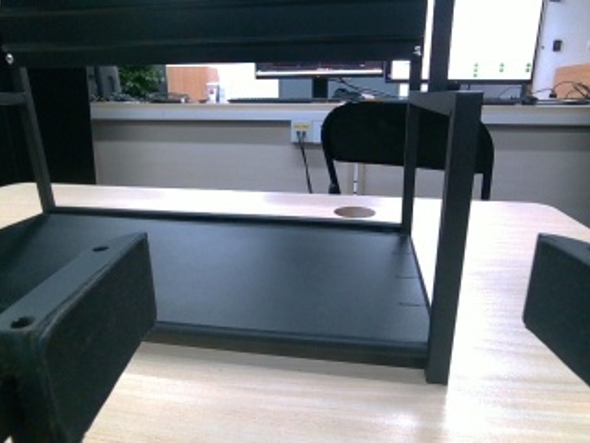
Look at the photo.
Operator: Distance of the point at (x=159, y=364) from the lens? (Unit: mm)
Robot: The depth is 265 mm.
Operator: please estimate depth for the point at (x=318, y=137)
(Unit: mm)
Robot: It's 1593 mm away.
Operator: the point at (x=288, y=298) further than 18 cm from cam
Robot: yes
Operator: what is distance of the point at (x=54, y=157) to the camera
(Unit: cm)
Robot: Its depth is about 147.9 cm.
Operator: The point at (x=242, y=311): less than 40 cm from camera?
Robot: yes
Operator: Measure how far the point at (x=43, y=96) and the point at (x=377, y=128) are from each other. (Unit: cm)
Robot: Straight line: 117.8 cm.
